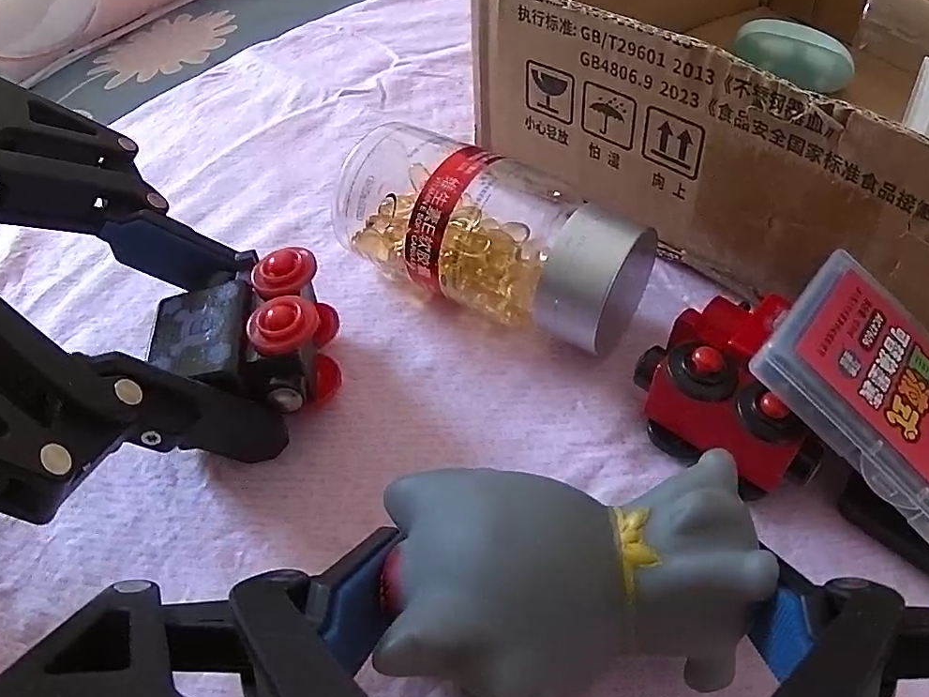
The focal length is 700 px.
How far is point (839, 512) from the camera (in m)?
0.179
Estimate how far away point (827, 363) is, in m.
0.156
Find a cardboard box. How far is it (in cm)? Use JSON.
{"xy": [782, 182], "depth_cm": 18.7}
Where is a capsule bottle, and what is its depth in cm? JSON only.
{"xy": [491, 243], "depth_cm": 18.5}
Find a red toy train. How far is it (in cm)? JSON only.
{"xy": [707, 379], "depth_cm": 16.9}
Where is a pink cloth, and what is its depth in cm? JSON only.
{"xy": [426, 445], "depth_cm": 18.5}
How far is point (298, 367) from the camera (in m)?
0.167
